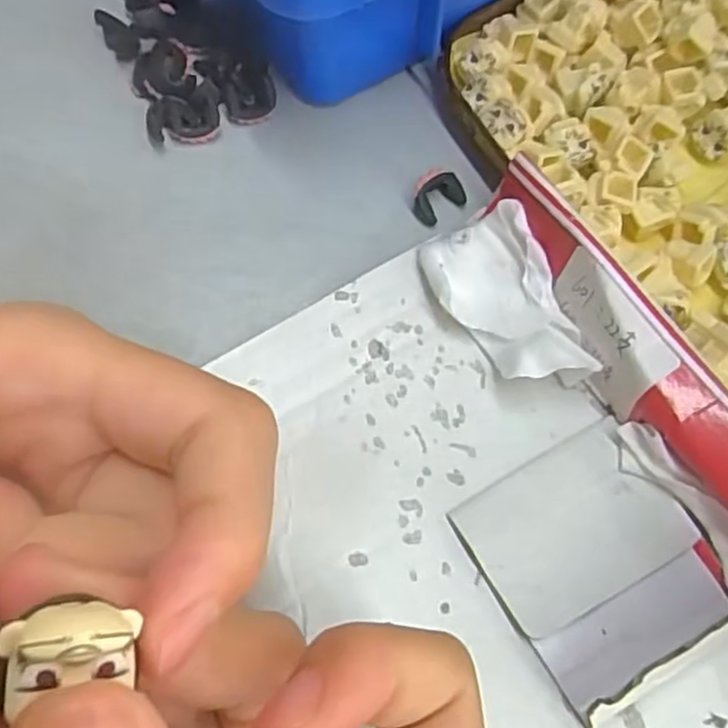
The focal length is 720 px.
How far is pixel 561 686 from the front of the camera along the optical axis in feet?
0.556

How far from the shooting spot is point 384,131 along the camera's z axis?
0.755 feet

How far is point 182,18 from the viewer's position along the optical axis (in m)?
0.236

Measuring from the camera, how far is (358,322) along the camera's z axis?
20.5 cm

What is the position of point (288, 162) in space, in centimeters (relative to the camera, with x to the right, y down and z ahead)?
(-2.4, -6.4, 22.7)

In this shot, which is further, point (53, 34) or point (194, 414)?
point (53, 34)

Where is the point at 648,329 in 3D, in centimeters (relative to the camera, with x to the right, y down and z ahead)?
(7.0, -0.9, 17.8)

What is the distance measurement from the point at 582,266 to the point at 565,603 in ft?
0.278

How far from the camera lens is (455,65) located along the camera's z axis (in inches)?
8.93

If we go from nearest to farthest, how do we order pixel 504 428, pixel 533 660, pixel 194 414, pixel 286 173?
pixel 194 414
pixel 533 660
pixel 504 428
pixel 286 173

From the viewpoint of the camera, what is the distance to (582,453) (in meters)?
0.189

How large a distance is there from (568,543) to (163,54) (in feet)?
0.628

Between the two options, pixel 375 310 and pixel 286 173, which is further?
pixel 286 173

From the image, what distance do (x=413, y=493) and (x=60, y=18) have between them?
0.201 meters

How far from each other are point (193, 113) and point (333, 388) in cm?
9.9

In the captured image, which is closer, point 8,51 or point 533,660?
point 533,660

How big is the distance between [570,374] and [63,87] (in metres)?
0.187

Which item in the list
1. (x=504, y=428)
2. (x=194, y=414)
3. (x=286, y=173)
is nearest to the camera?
(x=194, y=414)

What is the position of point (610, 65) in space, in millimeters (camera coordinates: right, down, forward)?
(78, -94, 227)

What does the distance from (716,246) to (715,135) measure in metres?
0.040

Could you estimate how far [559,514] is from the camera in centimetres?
18.2

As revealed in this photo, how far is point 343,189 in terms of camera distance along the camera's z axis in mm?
223

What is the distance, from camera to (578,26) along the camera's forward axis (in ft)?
0.727
